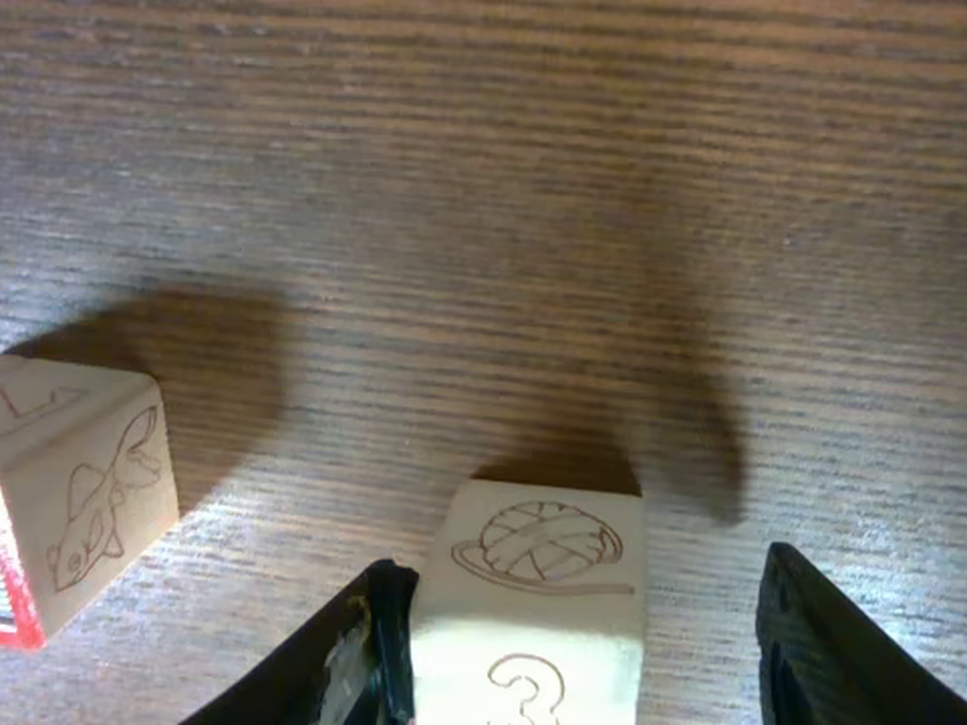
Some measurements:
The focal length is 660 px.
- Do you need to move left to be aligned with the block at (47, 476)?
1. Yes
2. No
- 1
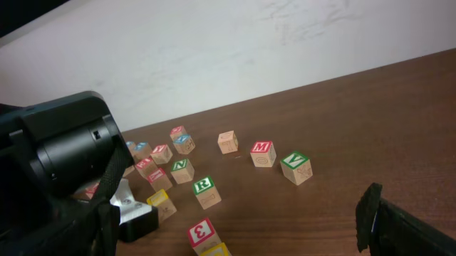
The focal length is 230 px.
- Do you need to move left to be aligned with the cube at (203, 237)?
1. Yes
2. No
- 1
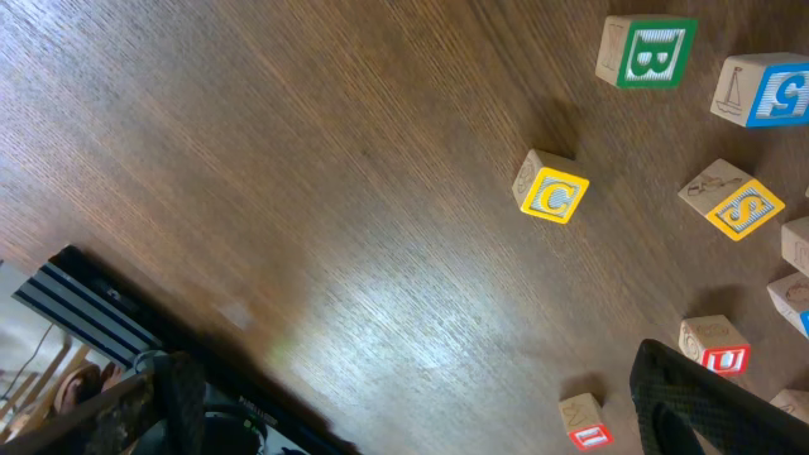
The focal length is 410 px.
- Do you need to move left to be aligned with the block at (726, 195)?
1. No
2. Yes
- 1
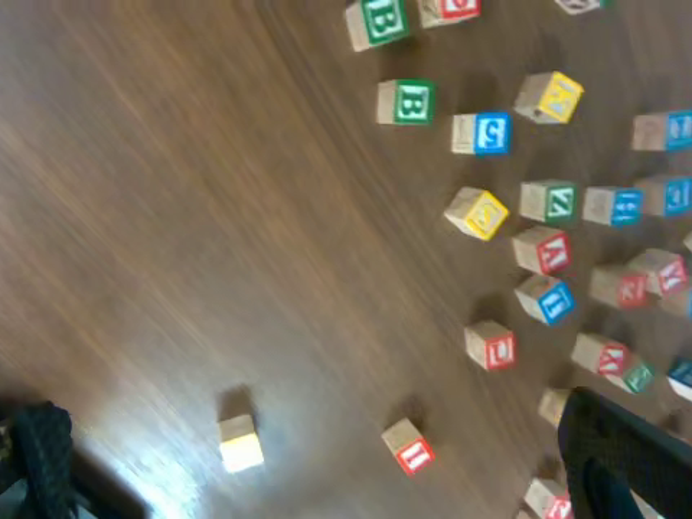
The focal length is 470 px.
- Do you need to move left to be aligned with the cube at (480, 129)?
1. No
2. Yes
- 1
